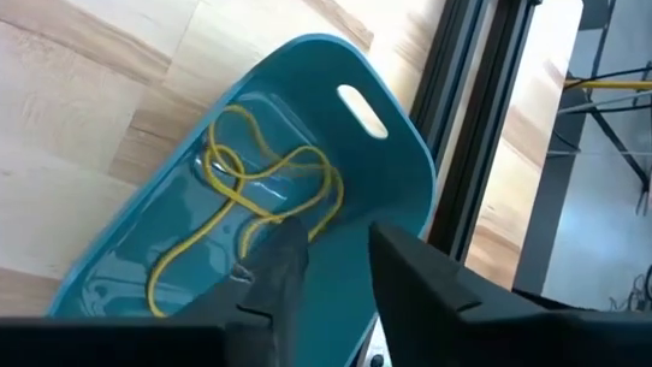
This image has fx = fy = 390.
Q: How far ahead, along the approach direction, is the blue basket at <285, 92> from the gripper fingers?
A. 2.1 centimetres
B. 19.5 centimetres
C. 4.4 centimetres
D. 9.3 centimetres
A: D.
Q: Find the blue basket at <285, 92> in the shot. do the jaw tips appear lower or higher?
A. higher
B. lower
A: B.
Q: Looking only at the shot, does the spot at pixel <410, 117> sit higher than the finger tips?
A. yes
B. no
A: A.
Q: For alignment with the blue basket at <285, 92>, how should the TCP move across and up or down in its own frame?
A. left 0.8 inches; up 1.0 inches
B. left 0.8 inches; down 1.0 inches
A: A.
